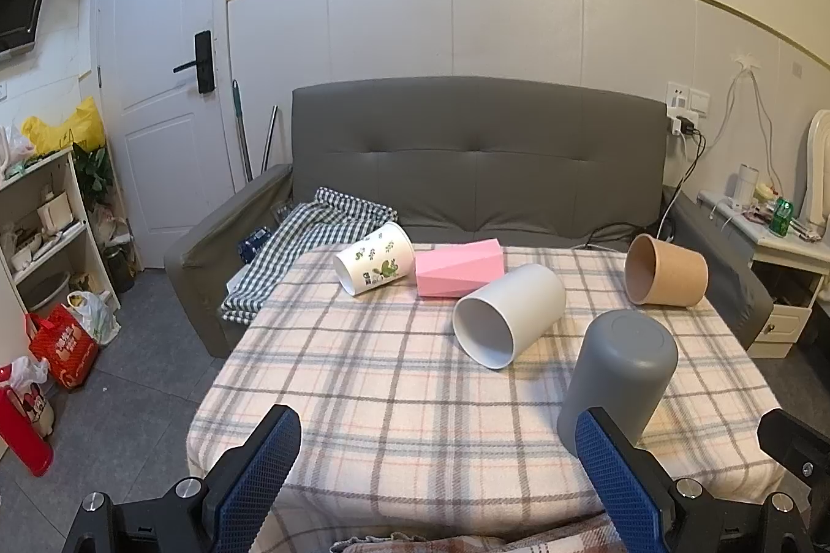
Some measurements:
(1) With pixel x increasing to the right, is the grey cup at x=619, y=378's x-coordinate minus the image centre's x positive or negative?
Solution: Positive
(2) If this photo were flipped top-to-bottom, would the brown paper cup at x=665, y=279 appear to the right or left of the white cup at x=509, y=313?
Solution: Right
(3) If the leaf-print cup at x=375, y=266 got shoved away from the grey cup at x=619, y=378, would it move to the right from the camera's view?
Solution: No
